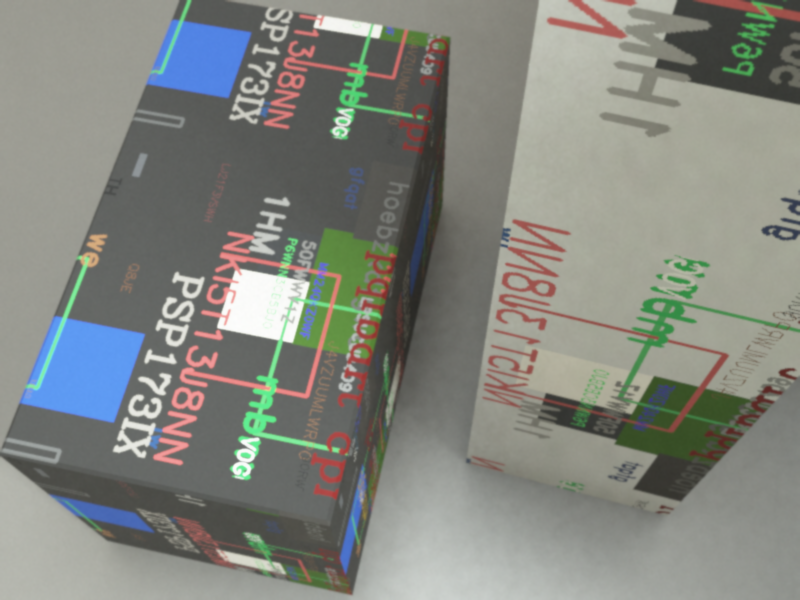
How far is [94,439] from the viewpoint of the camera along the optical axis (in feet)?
0.636

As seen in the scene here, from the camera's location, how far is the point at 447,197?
0.306m

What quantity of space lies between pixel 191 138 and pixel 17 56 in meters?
0.140

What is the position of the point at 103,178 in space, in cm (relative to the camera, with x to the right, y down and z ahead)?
(-9.0, -3.7, 31.0)

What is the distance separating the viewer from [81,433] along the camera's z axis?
19.4 centimetres

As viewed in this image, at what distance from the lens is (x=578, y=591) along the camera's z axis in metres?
0.256

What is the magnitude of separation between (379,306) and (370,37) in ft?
0.224

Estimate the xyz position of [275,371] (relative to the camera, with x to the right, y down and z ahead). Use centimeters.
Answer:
(-2.4, 1.4, 19.9)

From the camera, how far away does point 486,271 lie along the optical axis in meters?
0.295

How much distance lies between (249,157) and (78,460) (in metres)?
0.073

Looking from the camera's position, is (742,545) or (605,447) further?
(742,545)

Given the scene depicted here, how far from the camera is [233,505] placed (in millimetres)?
189

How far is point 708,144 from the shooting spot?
12.5 centimetres

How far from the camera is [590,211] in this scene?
145mm

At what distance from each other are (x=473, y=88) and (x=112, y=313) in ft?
0.522

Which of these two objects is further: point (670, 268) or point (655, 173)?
point (670, 268)

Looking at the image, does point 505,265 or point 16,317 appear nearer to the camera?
point 505,265
